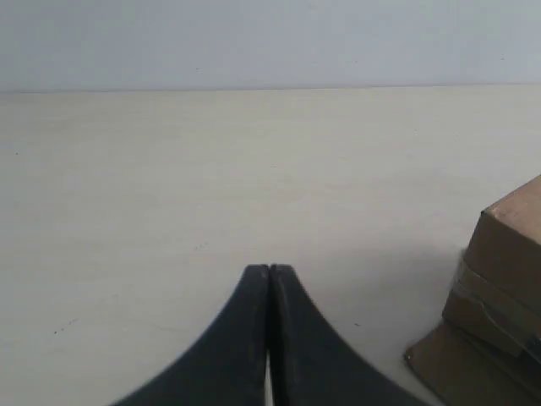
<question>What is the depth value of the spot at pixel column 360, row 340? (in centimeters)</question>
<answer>30.2</answer>
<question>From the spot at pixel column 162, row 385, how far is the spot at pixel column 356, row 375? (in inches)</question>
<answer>1.2</answer>
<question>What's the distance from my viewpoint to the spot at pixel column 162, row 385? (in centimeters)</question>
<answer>6.2</answer>
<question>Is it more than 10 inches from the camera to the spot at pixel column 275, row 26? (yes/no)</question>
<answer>Yes.</answer>
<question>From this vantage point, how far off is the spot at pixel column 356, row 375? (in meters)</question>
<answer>0.067</answer>
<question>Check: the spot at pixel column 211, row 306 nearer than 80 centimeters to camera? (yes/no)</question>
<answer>Yes.</answer>
